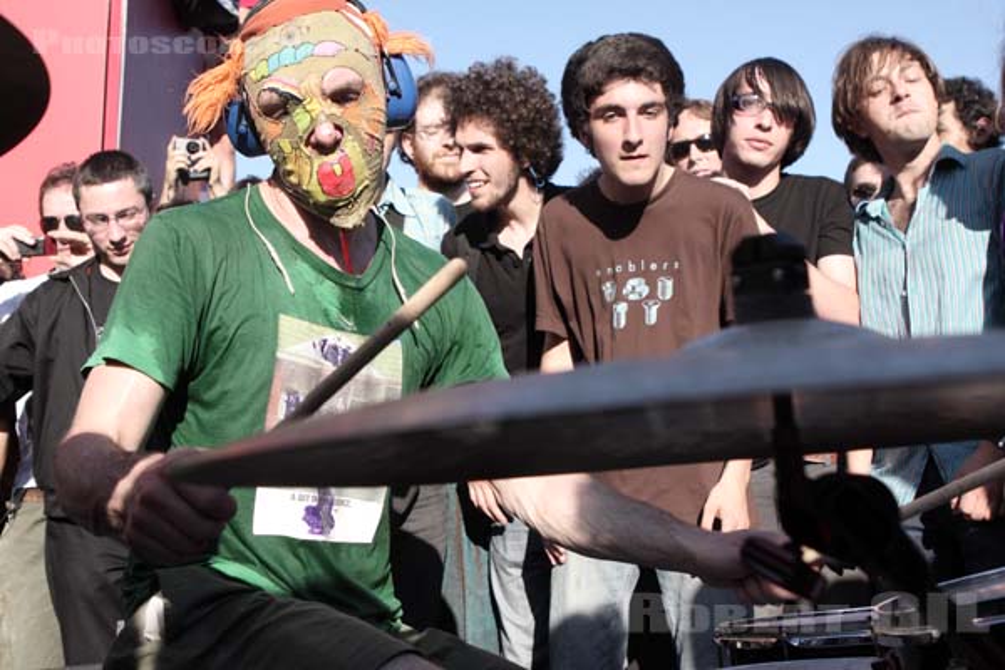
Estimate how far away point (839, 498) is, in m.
1.356
